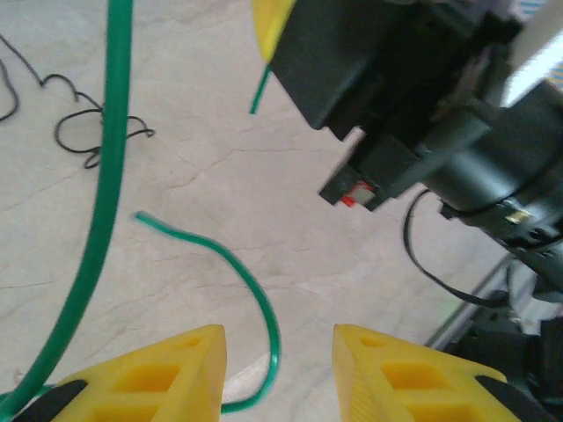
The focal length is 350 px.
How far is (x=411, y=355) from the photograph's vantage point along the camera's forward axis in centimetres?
7.2

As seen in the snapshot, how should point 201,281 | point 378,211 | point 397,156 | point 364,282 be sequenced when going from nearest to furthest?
point 397,156, point 201,281, point 364,282, point 378,211

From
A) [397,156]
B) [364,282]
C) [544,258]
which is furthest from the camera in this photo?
[364,282]

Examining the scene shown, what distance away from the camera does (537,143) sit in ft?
0.378

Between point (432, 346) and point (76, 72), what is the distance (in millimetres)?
396

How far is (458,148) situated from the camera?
0.313 feet

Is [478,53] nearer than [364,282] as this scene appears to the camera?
Yes

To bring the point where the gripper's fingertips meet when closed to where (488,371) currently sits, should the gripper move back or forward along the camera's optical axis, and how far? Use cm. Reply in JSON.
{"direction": "back", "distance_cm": 2.7}

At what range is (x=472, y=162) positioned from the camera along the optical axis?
0.398ft

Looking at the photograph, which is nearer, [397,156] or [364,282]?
[397,156]

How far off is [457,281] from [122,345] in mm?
353

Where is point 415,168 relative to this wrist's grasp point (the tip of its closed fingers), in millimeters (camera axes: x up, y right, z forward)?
(49, 42, 14)

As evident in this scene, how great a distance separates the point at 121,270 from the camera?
0.732 ft

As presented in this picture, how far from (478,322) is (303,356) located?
0.234 meters

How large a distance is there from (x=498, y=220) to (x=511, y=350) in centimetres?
26.0

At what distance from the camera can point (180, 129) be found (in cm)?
26.5

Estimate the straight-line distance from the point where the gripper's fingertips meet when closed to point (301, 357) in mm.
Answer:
198

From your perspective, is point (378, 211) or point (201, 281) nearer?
point (201, 281)

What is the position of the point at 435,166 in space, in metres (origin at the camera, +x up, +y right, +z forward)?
(0.014, 0.047, 0.103)

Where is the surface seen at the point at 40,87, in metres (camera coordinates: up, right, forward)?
(0.081, -0.154, 0.223)

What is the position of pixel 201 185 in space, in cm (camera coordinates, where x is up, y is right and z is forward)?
(2.0, -5.7, 26.4)

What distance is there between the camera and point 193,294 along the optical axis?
0.242 meters

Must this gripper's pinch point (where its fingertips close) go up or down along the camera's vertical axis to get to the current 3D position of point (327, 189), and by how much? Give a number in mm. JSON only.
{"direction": "up", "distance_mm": 44}

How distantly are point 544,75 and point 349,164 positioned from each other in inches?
2.39

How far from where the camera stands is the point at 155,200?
244mm

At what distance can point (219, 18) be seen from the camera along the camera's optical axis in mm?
307

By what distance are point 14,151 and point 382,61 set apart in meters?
0.216
